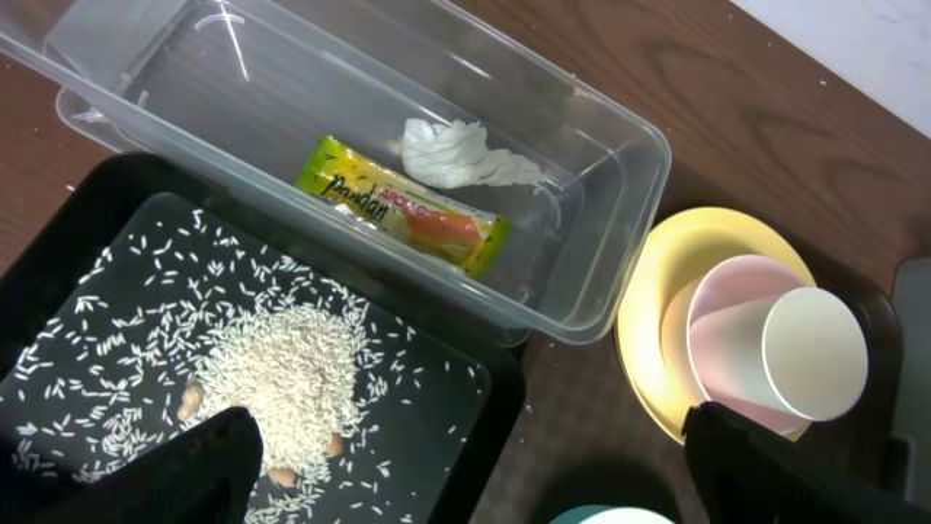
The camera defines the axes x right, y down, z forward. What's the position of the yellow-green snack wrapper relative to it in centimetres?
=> (-1.0, -2.0, 31.0)
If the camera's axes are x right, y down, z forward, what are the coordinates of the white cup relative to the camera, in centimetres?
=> (18.0, 4.7, 27.2)
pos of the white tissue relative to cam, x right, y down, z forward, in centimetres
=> (-1.4, -6.7, 30.3)
